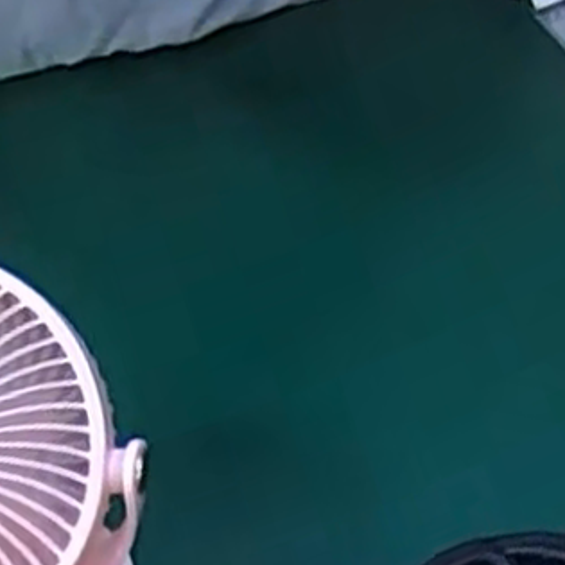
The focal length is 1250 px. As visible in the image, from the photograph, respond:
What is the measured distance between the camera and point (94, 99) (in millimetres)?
846

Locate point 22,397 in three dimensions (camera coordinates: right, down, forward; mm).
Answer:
(-93, 41, 459)

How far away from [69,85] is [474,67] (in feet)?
0.886

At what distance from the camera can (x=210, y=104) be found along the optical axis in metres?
0.809

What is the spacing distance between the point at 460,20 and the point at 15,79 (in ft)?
0.976

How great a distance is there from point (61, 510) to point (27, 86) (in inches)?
18.02

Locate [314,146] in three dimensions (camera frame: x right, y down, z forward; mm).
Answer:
(21, -87, 795)

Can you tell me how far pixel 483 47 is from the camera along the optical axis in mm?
820

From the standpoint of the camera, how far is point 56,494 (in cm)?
45.0

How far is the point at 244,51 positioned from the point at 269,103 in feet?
0.161

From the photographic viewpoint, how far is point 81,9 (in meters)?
0.796

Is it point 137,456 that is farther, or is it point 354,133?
point 354,133

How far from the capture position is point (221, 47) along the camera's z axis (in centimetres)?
84.5

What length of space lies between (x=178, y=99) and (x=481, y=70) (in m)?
0.198

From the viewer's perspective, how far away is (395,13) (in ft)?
2.750

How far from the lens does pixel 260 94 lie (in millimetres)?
818

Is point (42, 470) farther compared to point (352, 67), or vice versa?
point (352, 67)

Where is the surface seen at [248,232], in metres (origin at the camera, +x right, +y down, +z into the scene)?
(-0.021, -0.032, 0.787)

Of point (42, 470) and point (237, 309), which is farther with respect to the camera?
point (237, 309)

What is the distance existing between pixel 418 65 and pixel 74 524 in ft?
1.511

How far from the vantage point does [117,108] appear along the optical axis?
83.5cm
